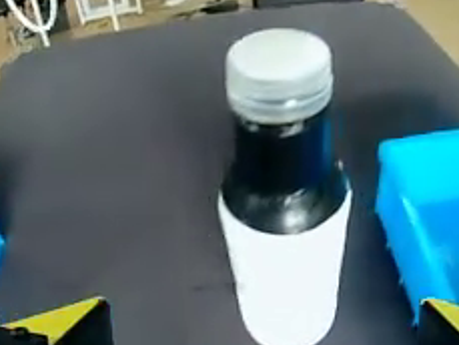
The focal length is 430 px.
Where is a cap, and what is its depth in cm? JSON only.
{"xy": [277, 69], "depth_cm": 14.9}
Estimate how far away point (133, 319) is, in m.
0.28
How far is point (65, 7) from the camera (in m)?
2.50
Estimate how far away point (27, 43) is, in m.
2.37
